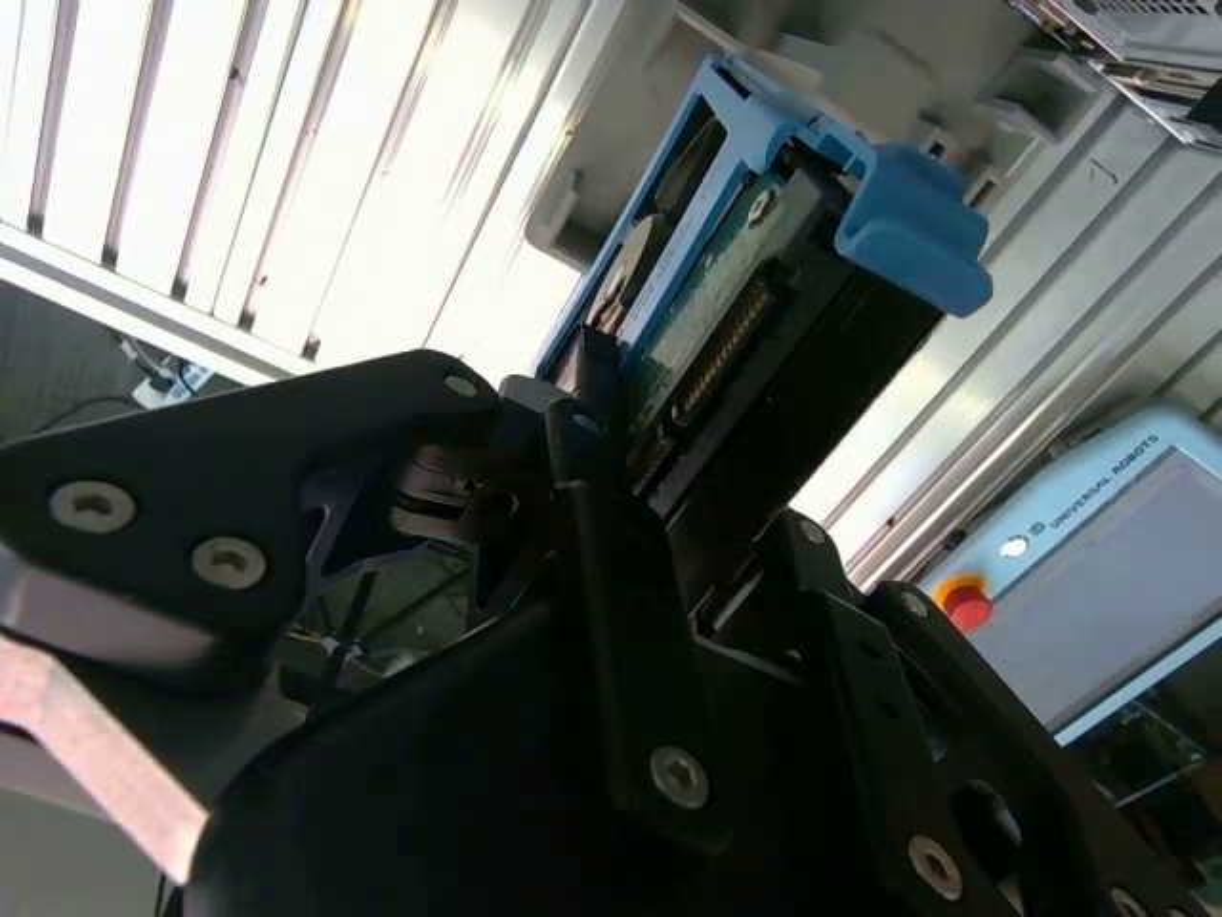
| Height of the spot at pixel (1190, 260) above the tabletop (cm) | 0.0 |
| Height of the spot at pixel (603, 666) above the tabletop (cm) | 37.6 |
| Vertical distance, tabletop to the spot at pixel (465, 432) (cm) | 33.6 |
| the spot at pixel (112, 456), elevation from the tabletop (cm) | 36.6 |
